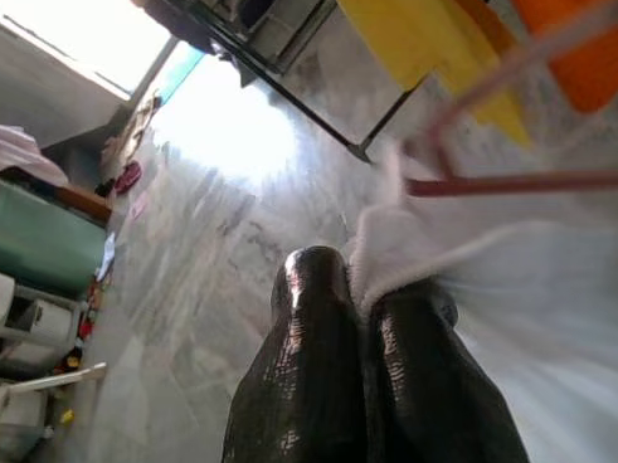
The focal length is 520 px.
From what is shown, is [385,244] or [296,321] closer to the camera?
[296,321]

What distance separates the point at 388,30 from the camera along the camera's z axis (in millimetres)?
624

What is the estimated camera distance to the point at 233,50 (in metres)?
1.217

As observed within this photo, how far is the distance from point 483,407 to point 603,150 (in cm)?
97.6

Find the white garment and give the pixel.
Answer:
(480, 283)

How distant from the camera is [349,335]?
0.226ft

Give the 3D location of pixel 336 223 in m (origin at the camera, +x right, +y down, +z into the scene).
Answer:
(0.071, -0.021, 1.299)

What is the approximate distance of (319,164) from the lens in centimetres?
146.8

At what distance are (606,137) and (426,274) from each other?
96.7 cm

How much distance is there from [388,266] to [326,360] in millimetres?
26

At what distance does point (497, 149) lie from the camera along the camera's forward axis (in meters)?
1.029

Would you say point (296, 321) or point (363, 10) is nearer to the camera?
point (296, 321)

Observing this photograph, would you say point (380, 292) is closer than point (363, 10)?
Yes

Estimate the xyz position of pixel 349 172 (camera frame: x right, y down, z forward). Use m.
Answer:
(0.107, -0.154, 1.347)

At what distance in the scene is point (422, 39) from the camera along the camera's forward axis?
0.644 m

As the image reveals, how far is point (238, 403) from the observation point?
65 mm

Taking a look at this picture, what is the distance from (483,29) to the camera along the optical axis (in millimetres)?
688
